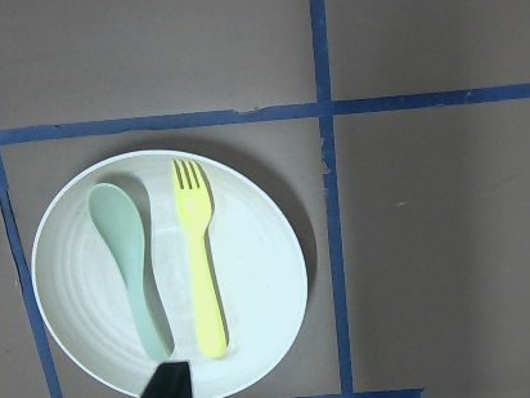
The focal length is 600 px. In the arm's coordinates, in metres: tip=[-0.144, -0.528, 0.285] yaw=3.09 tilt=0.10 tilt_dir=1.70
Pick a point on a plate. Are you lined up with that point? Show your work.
Plate: pixel (268, 271)
Where the gripper would land: (345, 161)
Error right in the image ≈ -0.059 m
Error up in the image ≈ -0.082 m
Image right, in the arm's axes = (cos(yaw), sin(yaw)) = (cos(3.09), sin(3.09)) = (-0.999, 0.052)
Image up, in the arm's axes = (-sin(yaw), cos(yaw)) = (-0.052, -0.999)
Move = error right * image right + error up * image up = -0.059 * (-0.999, 0.052) + (-0.082) * (-0.052, -0.999) = (0.063, 0.079) m
New position = tip + move = (-0.144, -0.528) + (0.063, 0.079) = (-0.081, -0.449) m
Length of the move = sqrt(0.063^2 + 0.079^2) = 0.101 m
Lined up (within 0.02 m)? 0.101 >= 0.02, so no
